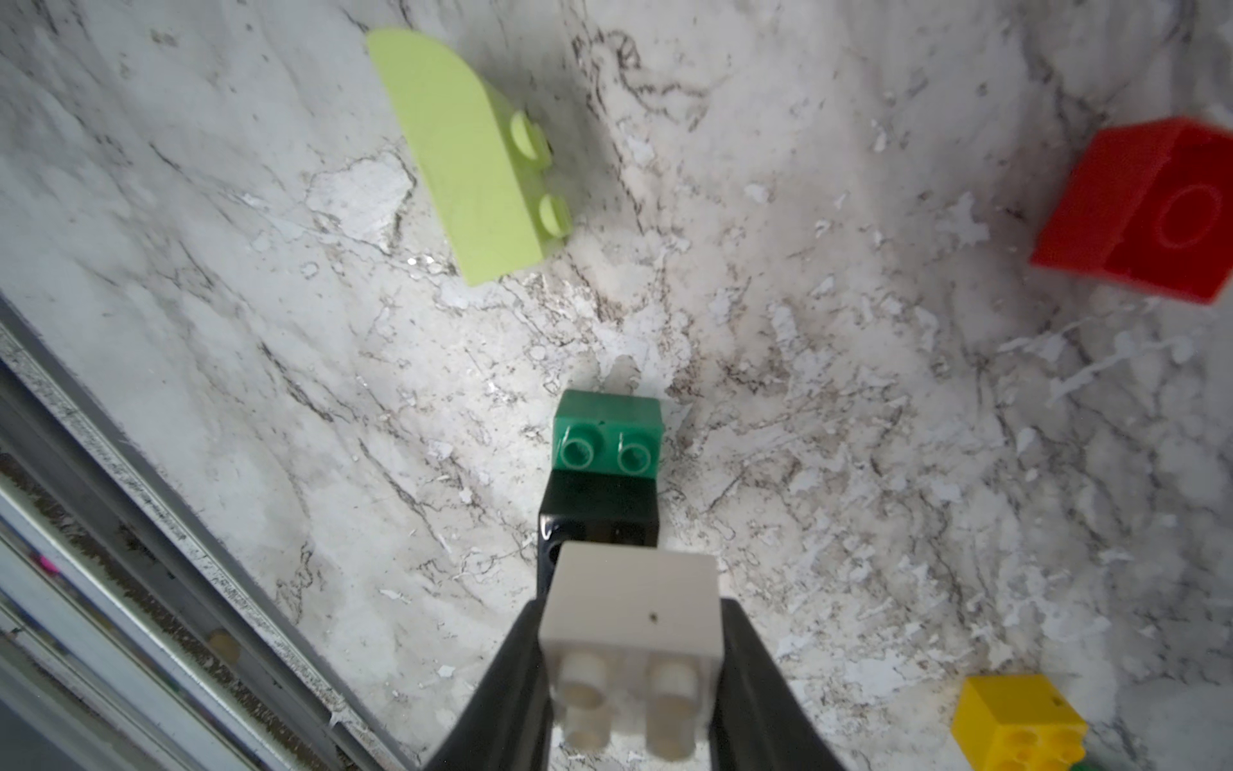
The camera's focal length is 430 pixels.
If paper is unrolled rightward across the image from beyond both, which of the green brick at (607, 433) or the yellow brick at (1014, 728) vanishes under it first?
The green brick.
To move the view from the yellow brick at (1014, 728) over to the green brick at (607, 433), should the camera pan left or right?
Left.
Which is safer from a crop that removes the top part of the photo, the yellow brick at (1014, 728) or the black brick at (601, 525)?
The yellow brick.
